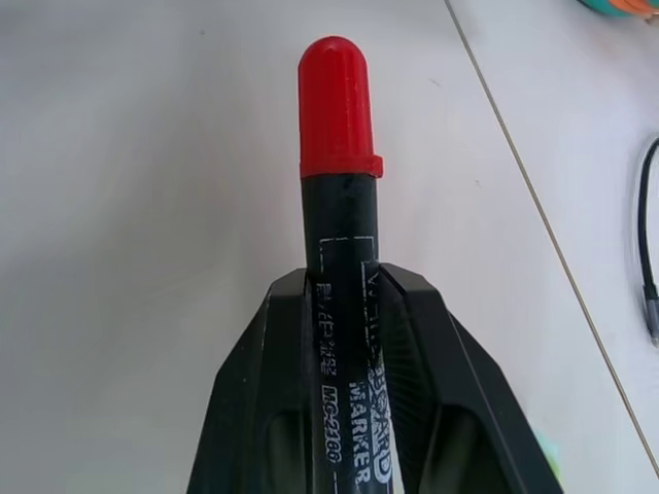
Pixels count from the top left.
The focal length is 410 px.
- dist the black marker at (338, 216) to the spot at pixel (331, 407): 1.6 inches
- the spot at pixel (100, 187) camera depth: 4.7 inches
- nearer of the black marker at (338, 216) and the spot at pixel (100, 247): the black marker at (338, 216)
